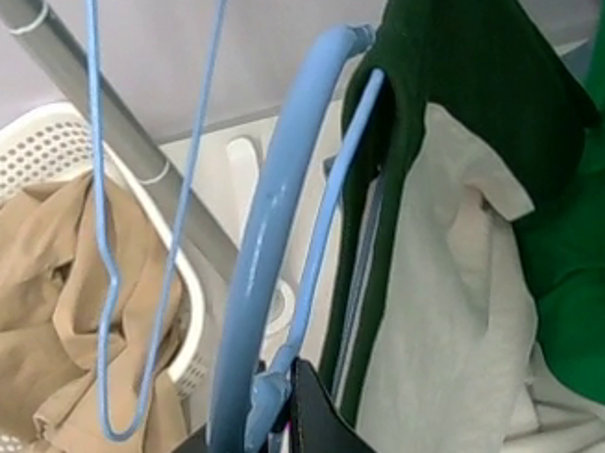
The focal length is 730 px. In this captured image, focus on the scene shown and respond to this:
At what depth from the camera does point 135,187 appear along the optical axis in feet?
2.134

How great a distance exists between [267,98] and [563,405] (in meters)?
0.415

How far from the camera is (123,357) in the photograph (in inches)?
22.50

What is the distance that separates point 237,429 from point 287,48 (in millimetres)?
627

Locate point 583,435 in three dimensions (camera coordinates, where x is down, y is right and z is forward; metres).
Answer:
(0.154, 0.207, 0.523)

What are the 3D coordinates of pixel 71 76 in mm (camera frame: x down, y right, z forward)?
(-71, -110, 348)

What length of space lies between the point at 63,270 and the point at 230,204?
0.169m

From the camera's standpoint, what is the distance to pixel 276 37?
682mm

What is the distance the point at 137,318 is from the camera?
0.610 meters

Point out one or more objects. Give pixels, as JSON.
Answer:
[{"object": "empty blue wire hanger", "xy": [106, 304]}]

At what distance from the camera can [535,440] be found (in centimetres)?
52.9

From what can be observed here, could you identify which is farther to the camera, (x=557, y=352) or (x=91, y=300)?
(x=91, y=300)

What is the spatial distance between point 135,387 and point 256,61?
0.334 meters

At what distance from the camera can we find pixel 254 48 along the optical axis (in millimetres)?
692

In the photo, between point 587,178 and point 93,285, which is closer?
point 587,178

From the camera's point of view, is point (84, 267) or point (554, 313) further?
point (84, 267)

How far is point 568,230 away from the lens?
544 mm

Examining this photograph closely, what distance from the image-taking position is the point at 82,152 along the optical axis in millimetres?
773
